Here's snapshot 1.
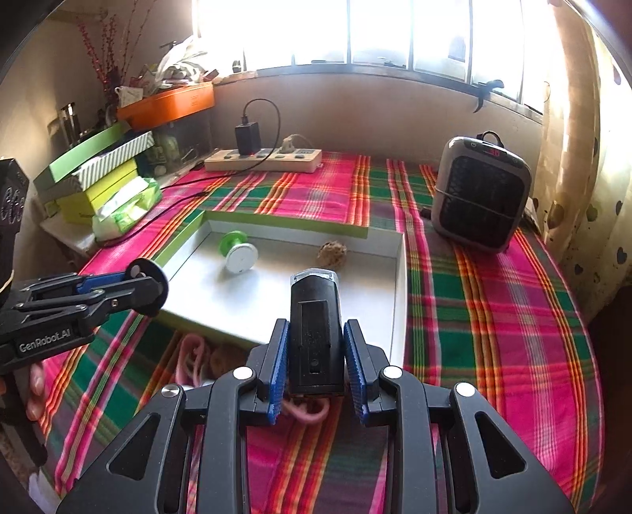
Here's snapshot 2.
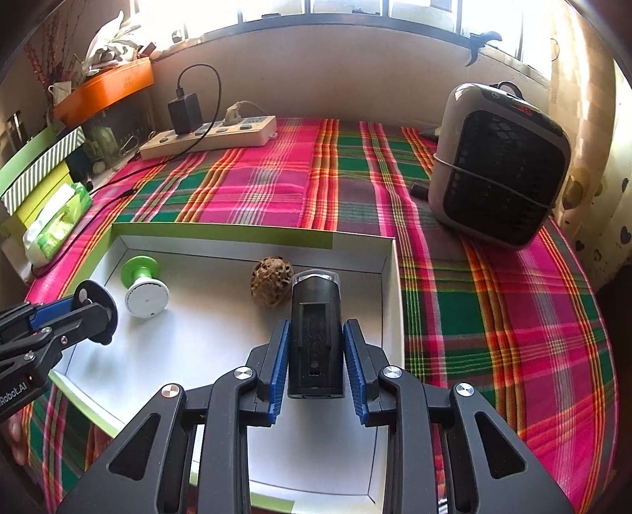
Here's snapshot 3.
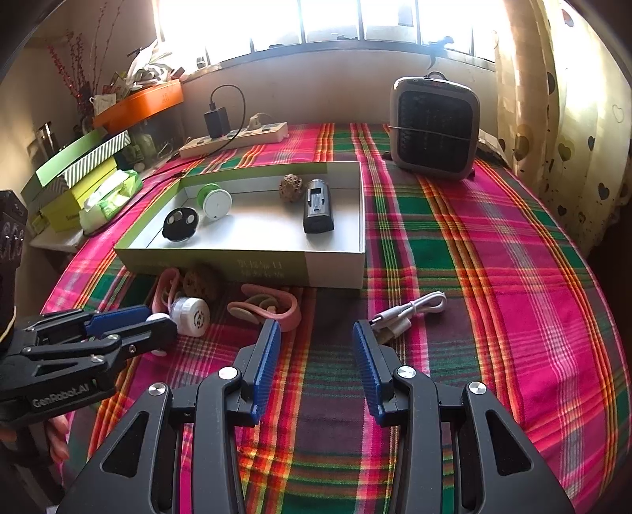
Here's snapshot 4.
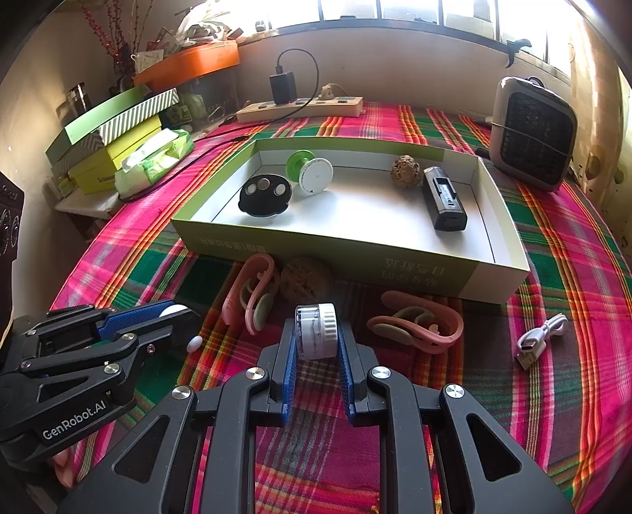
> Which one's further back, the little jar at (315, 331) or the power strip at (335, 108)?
The power strip sits farther back.
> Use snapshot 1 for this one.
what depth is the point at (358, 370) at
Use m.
That's 0.081 m.
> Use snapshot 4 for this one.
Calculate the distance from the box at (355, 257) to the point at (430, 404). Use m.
About 0.083 m, straight-line.
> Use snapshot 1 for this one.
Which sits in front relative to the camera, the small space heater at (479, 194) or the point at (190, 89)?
The small space heater at (479, 194) is closest.
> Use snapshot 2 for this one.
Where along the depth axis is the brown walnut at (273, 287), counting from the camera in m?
Its depth is about 0.135 m.
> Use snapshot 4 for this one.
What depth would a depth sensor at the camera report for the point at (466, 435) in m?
0.045 m.
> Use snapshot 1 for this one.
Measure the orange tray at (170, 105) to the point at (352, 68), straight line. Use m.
Estimated: 0.417 m.
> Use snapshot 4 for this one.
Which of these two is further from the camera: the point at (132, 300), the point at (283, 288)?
That would be the point at (132, 300).
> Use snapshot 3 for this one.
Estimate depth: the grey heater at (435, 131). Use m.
Maybe 0.234 m.
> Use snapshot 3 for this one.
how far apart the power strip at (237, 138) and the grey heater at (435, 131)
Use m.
approx 0.377 m
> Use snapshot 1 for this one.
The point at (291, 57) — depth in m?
I'd estimate 0.432 m.
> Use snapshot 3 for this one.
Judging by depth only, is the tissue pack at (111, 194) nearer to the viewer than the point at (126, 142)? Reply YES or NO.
YES
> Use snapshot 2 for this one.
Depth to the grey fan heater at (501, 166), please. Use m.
About 0.128 m from the camera.
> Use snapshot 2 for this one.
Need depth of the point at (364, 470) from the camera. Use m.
The camera is 0.089 m from the point at (364, 470).
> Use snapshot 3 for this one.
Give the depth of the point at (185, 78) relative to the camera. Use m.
Estimated at 0.466 m.
